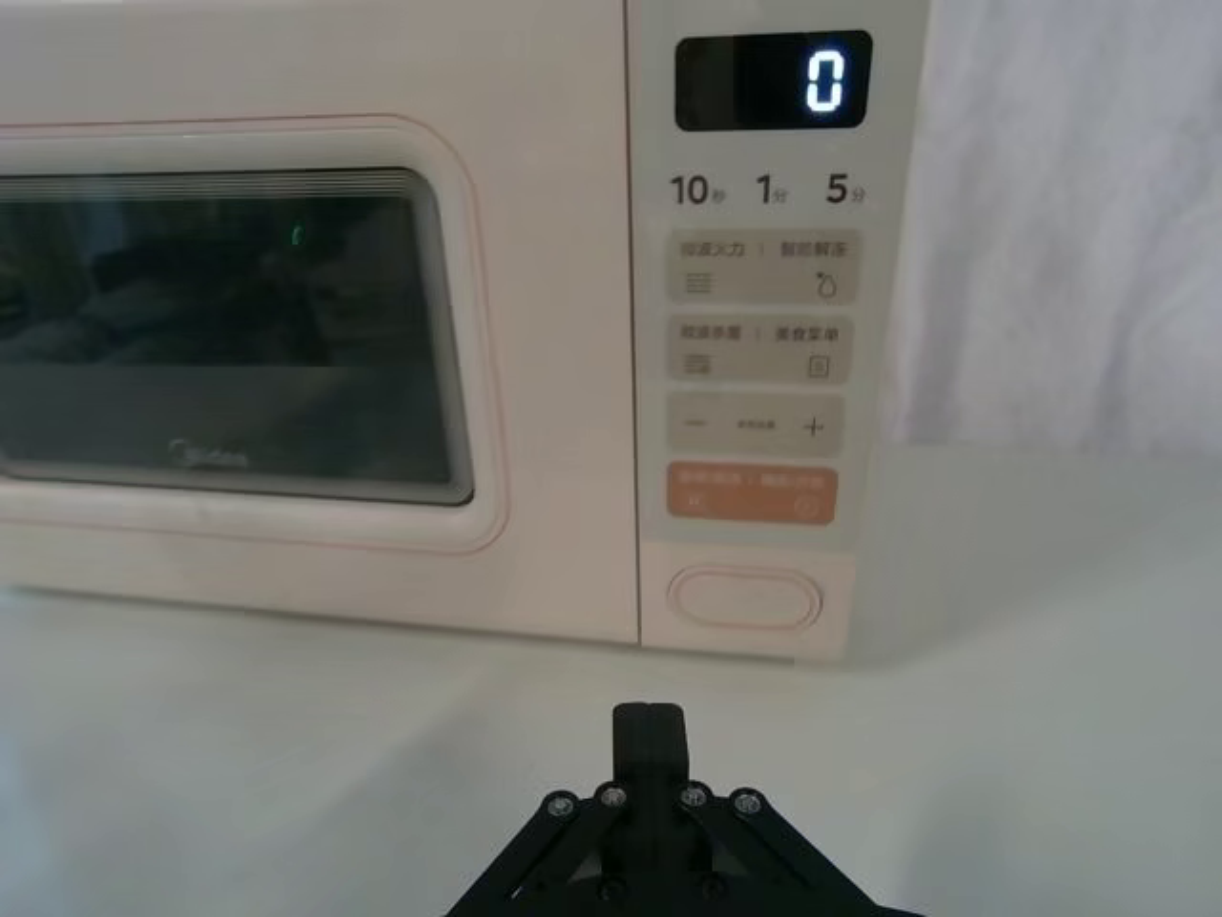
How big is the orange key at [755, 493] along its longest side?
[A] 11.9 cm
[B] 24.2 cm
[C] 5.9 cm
[C] 5.9 cm
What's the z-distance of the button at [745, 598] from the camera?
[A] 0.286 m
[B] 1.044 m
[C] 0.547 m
[A] 0.286 m
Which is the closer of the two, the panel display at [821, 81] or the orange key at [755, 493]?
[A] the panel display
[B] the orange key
[A] the panel display
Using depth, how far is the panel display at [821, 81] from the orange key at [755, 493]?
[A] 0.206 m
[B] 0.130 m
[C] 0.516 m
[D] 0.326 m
[B] 0.130 m
